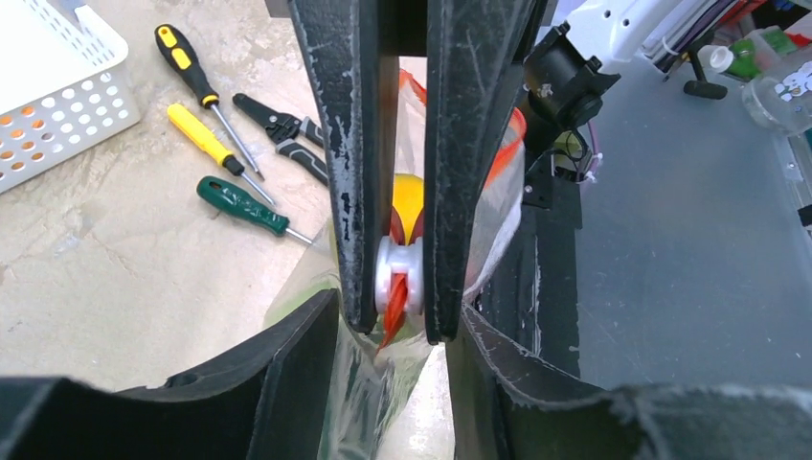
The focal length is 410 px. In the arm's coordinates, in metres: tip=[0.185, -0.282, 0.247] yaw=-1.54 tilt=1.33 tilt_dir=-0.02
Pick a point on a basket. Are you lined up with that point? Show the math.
Basket: pixel (66, 96)
Where the gripper would land if lowered straight down: (390, 300)
Offset right in the picture ≈ -0.234 m
Offset up in the picture ≈ 0.193 m
Picture right, in the arm's axes = (cos(yaw), sin(yaw)) = (cos(-1.54), sin(-1.54)) = (0.031, -1.000)
Picture up, in the arm's axes = (-sin(yaw), cos(yaw)) = (1.000, 0.031)
Move = offset right × picture right + offset up × picture up = -0.234 × (0.031, -1.000) + 0.193 × (1.000, 0.031) = (0.186, 0.240) m
Target = tip + move = (0.185, -0.282) + (0.186, 0.240) = (0.371, -0.042) m
Length of the move = √(0.186² + 0.240²) = 0.304 m
Lined up (within 0.02 m)? 0.304 ≥ 0.02, so no
